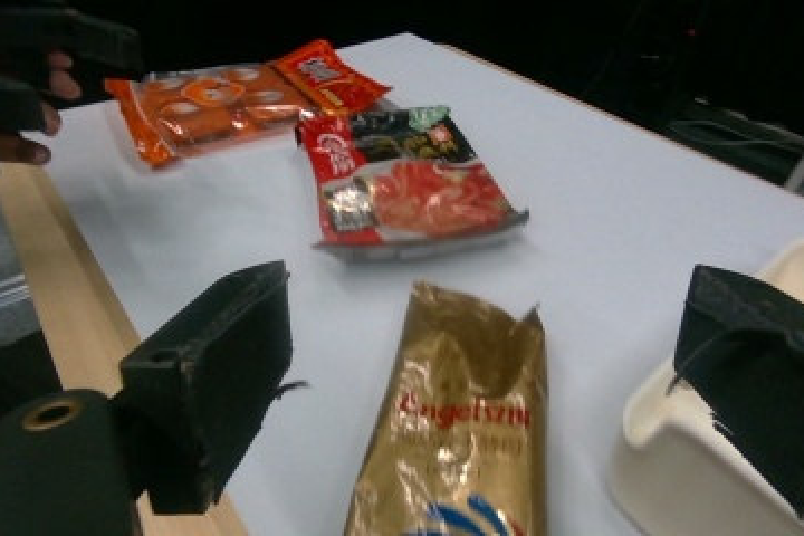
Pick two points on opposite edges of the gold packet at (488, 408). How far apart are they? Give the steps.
Real size ≈ 7.9 cm
Edges: (383, 408), (546, 408)
Size in the image = 546 − 383 = 163 px
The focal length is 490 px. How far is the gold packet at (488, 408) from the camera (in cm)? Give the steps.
Depth = focal length × real size / size in the image = 490 × 7.9 / 163 = 23.7 cm
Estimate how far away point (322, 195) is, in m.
0.348
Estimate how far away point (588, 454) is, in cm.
24.8
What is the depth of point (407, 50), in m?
0.672
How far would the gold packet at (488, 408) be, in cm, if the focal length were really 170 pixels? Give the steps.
Depth = focal length × real size / size in the image = 170 × 7.9 / 163 = 8.2 cm
